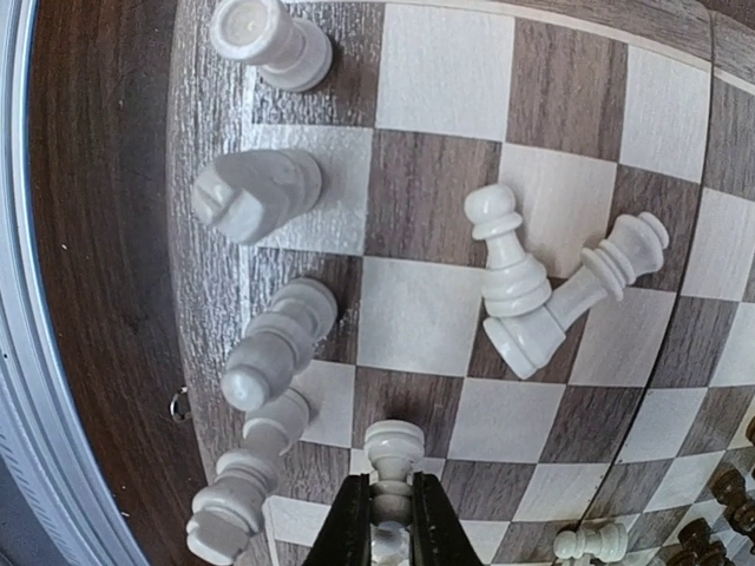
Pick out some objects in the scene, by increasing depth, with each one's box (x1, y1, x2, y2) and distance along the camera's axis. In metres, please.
1. wooden chessboard: [168, 0, 755, 566]; 0.080 m
2. small metal ring: [169, 386, 191, 422]; 0.145 m

